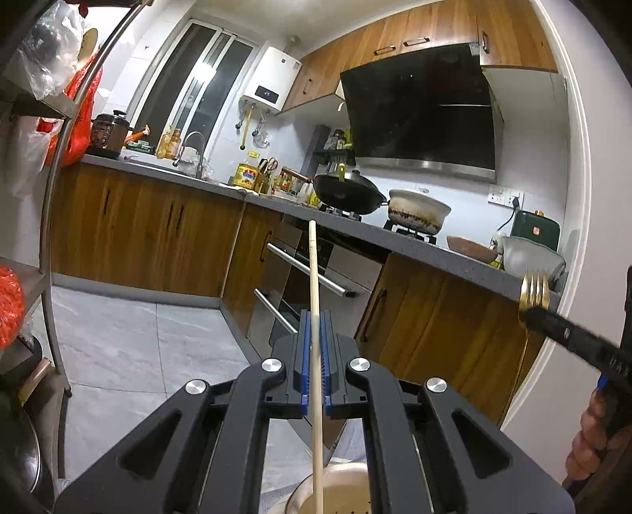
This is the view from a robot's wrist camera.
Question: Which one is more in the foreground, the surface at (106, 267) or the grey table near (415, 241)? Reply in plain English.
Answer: Out of the surface at (106, 267) and the grey table near (415, 241), closest to the camera is the grey table near (415, 241).

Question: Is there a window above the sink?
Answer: Yes, there is.

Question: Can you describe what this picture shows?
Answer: A black gripper holds a thin wooden stick upright in a kitchen with wooden cabinets, a grey countertop, pans on the stove and a dark range hood, while a hand at the right holds a black device with a gold fork at its end.

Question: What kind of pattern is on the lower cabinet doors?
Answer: Brown wood grain

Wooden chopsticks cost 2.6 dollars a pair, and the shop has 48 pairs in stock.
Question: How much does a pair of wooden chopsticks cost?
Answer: 2.6 dollars

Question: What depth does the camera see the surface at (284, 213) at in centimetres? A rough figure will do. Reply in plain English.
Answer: From where the picture was taken, the surface at (284, 213) is about 98 cm away.

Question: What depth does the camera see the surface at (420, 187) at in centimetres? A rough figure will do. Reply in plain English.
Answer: The depth at the surface at (420, 187) is 114 cm.

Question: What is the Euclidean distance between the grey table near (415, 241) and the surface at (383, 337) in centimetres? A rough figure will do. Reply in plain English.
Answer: The distance of the grey table near (415, 241) from the surface at (383, 337) is about 25 cm.

